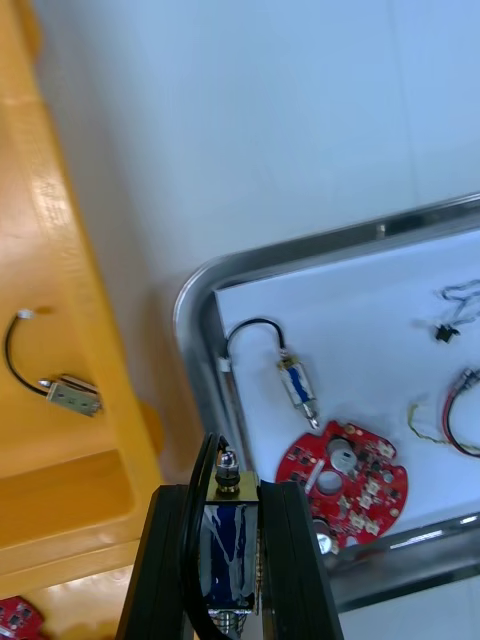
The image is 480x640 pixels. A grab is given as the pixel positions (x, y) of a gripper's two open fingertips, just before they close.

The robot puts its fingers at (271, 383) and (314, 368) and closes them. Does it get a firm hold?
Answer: Yes

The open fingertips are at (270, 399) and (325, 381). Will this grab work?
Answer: Yes

